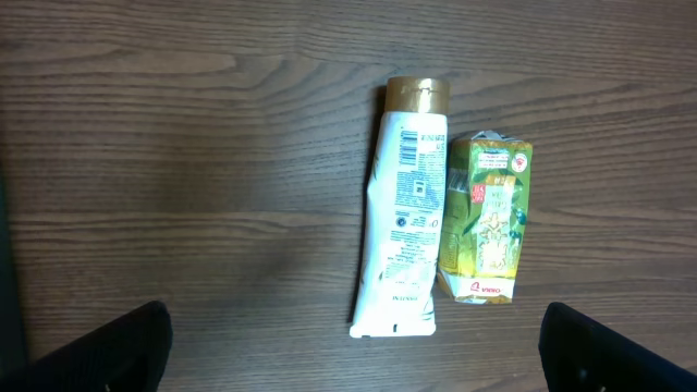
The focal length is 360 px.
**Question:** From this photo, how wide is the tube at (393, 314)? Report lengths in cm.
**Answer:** About 5.8 centimetres, judging by the image.

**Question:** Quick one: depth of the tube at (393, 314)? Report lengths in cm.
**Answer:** Looks like 28.6 centimetres.

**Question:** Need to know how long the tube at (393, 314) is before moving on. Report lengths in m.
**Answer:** Looks like 0.204 metres.

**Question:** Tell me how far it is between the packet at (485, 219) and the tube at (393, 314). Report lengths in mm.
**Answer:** Estimated: 105 millimetres.

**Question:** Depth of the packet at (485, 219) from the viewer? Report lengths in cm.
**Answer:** That's 25.9 centimetres.

